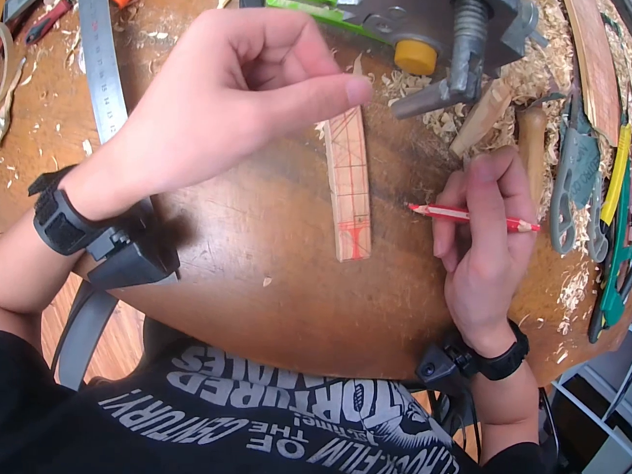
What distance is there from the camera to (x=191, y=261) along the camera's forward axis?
20.3cm

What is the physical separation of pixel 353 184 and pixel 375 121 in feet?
0.16

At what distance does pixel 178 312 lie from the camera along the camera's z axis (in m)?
0.21

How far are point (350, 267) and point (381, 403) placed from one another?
0.13 meters

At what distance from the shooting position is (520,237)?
14.1cm

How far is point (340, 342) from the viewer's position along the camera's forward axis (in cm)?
23.4

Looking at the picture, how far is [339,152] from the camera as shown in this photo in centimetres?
18.3

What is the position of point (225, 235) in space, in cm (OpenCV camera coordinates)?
(-6.2, -0.1, 20.0)

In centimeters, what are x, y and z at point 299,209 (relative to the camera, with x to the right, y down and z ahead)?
(-1.1, -1.9, 20.2)

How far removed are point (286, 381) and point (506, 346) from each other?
205mm

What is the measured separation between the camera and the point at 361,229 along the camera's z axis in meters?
0.20

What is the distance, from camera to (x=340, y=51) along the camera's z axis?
6.96 inches

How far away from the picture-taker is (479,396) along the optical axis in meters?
0.26

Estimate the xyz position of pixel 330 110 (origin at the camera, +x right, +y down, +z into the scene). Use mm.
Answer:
(7, -54, 122)

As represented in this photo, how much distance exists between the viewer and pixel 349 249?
201 millimetres
